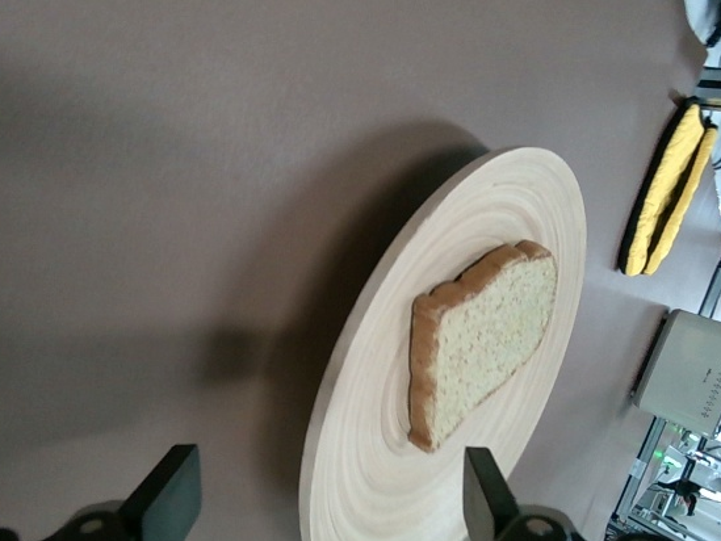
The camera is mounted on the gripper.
Point (671, 314) sits 1.16 metres from the camera.
Measured from the camera, point (16, 397) is 0.16 metres away.
The distance from the camera to point (131, 218) is 0.17 metres.
Relative to the camera, point (254, 248) sits at a depth of 0.22 metres.
The distance from point (671, 314) to point (131, 218) is 1.27 metres.
The camera sees point (624, 243) at a depth of 0.66 metres.
From where the picture was taken, point (389, 405) is about 0.31 metres away.
